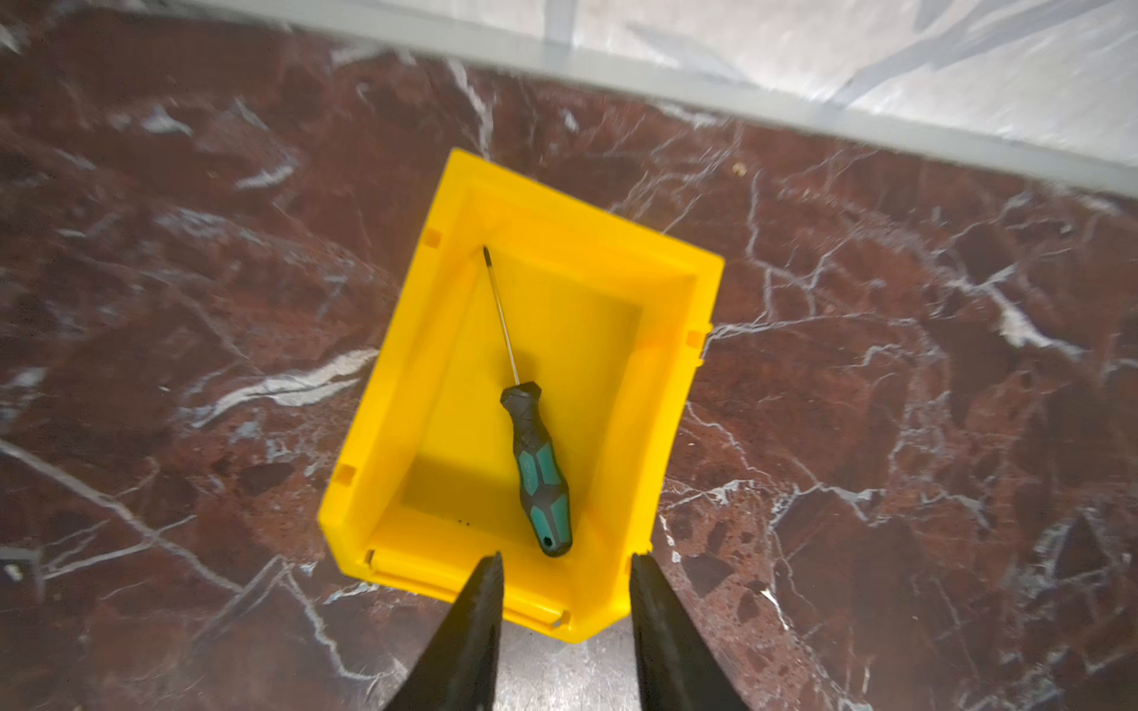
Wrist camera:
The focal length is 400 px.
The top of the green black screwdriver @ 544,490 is 1.2 inches above the work surface.
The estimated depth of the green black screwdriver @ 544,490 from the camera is 7.9 inches.
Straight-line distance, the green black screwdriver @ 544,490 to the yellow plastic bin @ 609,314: 3.9 inches.
